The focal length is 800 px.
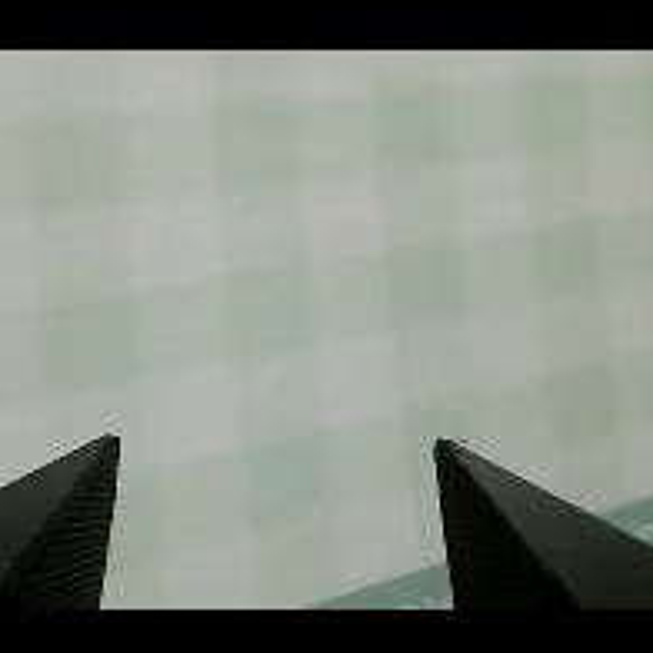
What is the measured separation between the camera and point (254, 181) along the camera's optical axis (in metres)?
0.362

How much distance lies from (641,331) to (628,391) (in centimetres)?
3.3

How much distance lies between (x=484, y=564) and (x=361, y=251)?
0.928 feet

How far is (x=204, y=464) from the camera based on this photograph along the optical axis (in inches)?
13.58

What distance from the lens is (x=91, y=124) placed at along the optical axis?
13.34 inches

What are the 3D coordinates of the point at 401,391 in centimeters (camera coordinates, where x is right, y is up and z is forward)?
(3.5, -3.1, 37.9)

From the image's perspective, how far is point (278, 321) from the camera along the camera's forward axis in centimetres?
36.1

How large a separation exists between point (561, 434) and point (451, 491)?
30.8 cm

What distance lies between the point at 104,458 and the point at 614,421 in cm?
35.4

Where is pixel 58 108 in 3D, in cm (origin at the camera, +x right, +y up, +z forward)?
(-11.3, 9.2, 33.5)

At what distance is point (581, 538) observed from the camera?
0.089 metres

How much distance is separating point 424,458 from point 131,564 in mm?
143

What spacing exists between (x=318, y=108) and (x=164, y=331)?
12.7 cm

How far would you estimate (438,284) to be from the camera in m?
0.389

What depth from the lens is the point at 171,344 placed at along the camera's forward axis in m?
0.344

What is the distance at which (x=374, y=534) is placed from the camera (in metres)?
0.370

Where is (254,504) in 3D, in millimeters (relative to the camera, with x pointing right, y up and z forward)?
(-32, -79, 351)

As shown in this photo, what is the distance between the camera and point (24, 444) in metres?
0.320
